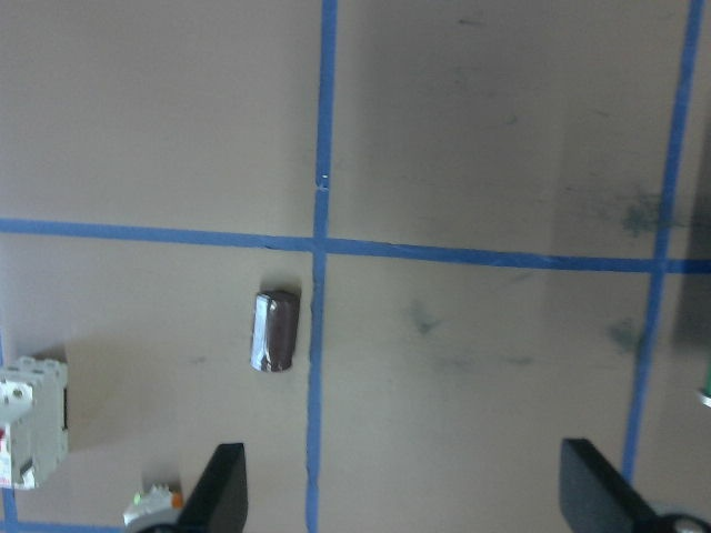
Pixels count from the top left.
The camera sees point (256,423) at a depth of 38.7 cm.
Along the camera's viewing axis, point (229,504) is 12.7 cm out.
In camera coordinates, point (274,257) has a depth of 36.4 cm.
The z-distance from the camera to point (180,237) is 36.1 cm.
